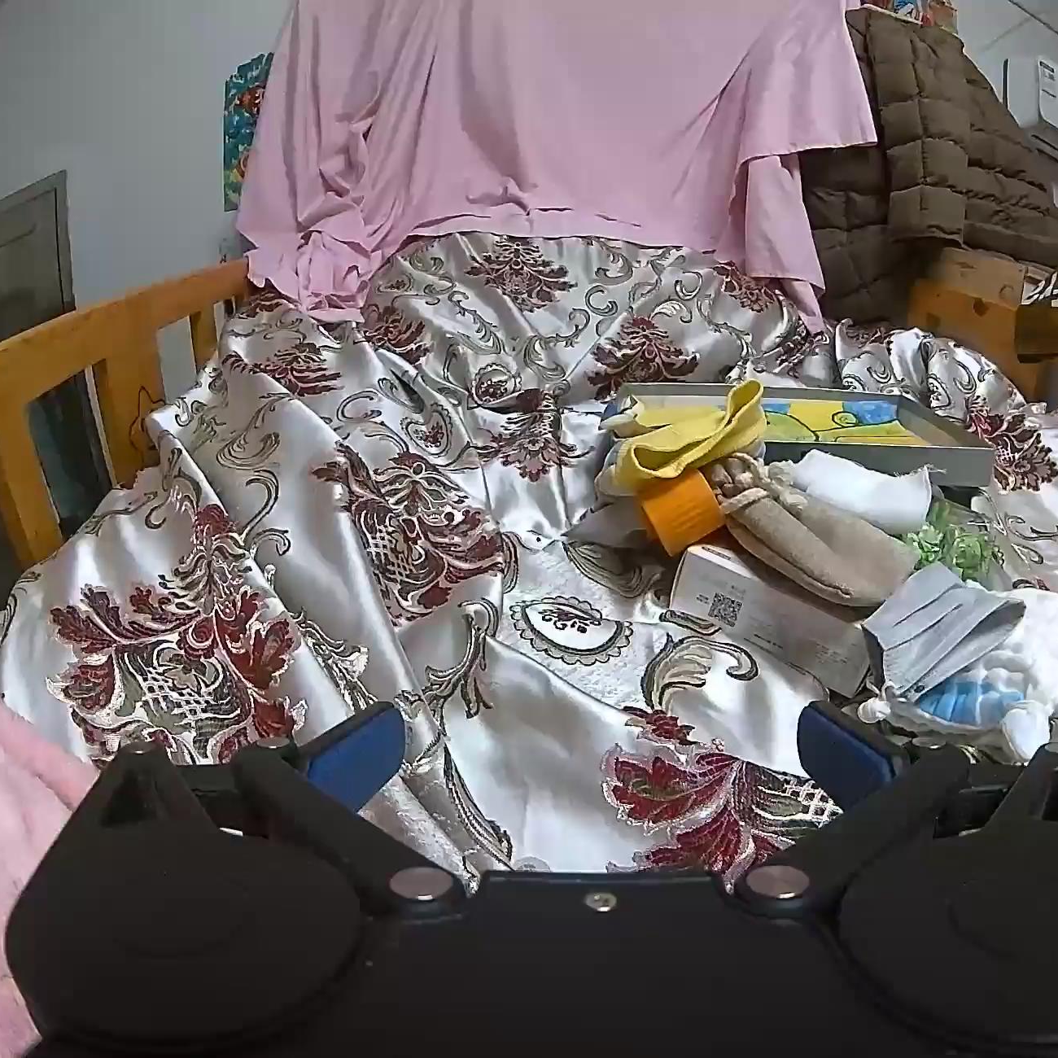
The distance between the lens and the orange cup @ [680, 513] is 35.3 cm.
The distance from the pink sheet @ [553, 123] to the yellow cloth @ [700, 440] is 104.7 cm.
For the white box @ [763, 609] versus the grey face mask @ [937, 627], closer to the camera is the grey face mask.
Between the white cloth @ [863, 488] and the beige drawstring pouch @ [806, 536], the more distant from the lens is the white cloth.
